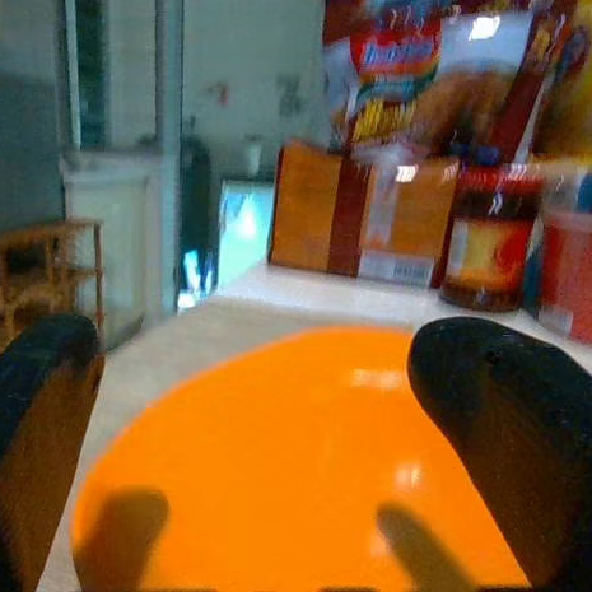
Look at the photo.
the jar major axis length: 11.2 cm
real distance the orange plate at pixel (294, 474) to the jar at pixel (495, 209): 29.8 cm
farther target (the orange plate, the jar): the jar
